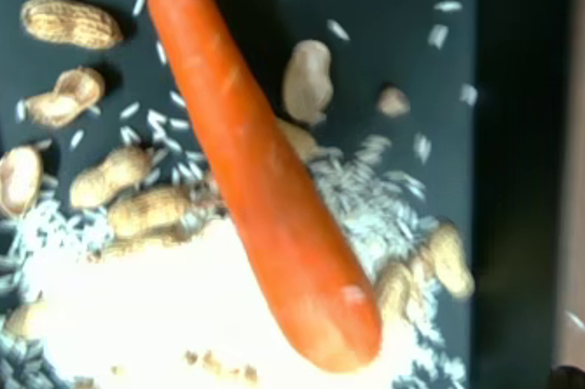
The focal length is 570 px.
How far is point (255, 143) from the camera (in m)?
0.148
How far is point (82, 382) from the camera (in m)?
0.194
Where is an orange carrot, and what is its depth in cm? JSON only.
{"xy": [308, 267], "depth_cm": 15.8}
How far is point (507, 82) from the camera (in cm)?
17.8
